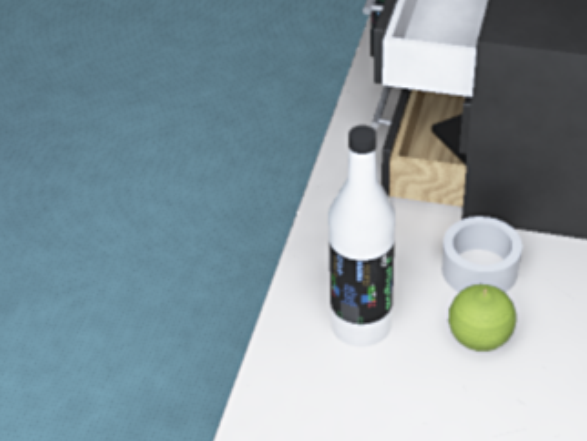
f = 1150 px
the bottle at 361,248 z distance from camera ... 1.29 metres.
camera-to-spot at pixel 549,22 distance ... 1.38 metres.
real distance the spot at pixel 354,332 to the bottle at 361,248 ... 0.14 metres.
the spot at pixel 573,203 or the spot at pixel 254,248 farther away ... The spot at pixel 254,248.
